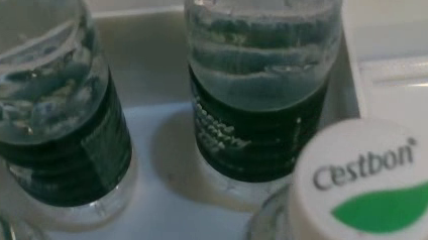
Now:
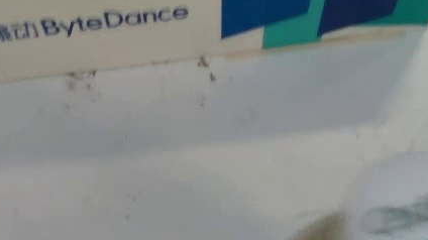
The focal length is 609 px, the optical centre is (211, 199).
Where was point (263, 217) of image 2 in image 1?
out of view
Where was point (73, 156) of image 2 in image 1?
out of view
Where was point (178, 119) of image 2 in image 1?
out of view
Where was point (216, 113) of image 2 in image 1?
out of view
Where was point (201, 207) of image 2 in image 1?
out of view
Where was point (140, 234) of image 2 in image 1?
out of view
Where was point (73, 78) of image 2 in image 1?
out of view
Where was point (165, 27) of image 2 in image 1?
out of view
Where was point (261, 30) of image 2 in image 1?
out of view
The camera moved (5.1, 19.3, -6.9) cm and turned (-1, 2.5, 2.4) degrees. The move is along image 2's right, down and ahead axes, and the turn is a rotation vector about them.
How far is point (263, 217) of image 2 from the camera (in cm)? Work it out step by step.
In image 1: out of view, so can't triangulate
Depth by eye: about 31.7 cm
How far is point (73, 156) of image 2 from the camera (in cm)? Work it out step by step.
In image 1: out of view, so can't triangulate
Depth by eye: about 33.3 cm
